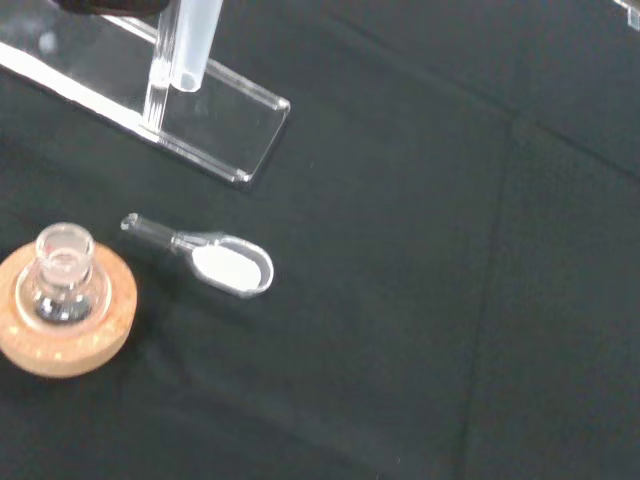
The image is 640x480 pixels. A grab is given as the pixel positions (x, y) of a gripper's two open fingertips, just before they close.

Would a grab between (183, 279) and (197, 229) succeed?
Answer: Yes

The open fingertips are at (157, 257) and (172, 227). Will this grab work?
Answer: Yes

